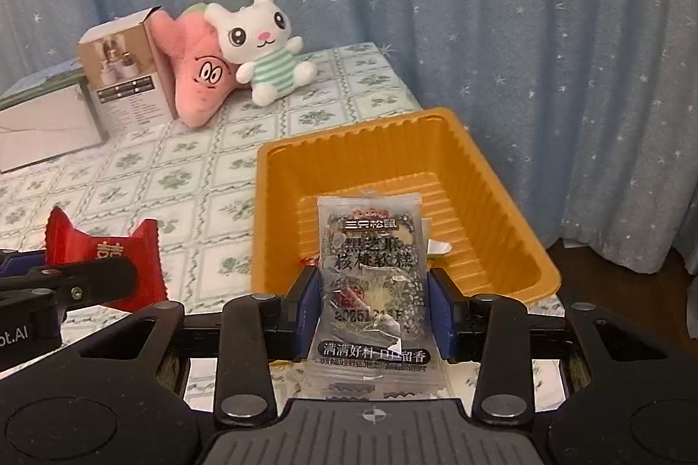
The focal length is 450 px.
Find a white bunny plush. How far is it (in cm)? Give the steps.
Pixel: (254, 35)
Opposite edges: (226, 60), (290, 28)
Span in the image = sqrt((290 - 226)^2 + (60 - 28)^2) = 72 px
Real span ≈ 11.2 cm
Distance from the camera = focal length * real span / span in the image = 450 * 11.2 / 72 = 70.0 cm
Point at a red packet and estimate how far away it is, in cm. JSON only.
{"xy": [66, 244], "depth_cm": 15.4}
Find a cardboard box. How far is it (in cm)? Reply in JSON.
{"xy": [129, 76], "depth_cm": 64.7}
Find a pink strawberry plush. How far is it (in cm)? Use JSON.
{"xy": [204, 76], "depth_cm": 67.2}
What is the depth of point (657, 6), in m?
0.80
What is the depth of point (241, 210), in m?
0.49
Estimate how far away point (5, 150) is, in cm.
63.1
